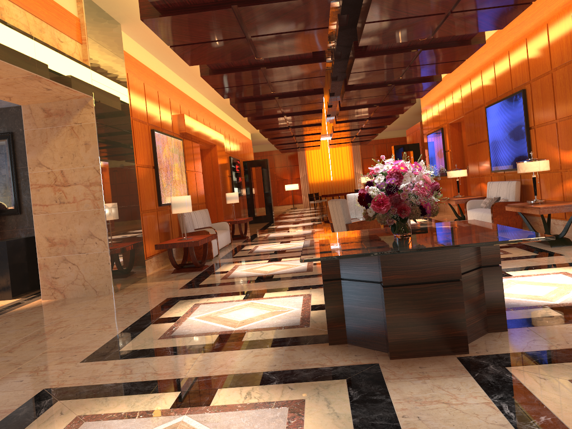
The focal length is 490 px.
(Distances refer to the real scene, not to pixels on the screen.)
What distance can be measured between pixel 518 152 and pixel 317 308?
639 centimetres

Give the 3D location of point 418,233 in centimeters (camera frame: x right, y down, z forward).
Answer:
(105, 31, 395)

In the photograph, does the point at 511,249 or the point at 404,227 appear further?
the point at 511,249

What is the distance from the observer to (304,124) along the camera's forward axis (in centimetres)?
1620

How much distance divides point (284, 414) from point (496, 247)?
2.00 m

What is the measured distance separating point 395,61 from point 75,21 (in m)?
5.25

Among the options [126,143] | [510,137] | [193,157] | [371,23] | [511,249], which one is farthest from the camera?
[193,157]

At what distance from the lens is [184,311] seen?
5327 millimetres

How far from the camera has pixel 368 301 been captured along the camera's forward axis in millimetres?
3525

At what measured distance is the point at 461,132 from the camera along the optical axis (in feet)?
46.7

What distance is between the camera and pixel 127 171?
7.77 meters

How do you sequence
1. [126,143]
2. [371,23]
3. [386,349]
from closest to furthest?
1. [386,349]
2. [371,23]
3. [126,143]

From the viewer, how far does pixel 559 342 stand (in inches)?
131

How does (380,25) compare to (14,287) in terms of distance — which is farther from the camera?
(14,287)

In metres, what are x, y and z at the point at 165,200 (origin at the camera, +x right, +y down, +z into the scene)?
(-2.33, 0.11, 9.55)

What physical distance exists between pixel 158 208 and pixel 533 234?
734 centimetres

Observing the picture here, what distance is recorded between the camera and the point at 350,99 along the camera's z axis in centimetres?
1230

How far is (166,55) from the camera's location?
10086 mm

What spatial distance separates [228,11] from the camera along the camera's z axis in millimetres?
5623

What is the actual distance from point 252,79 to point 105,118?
2.93 metres

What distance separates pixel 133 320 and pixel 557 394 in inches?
156

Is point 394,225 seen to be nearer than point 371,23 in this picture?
Yes

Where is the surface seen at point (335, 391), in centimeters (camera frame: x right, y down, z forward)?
(29, 115, 288)
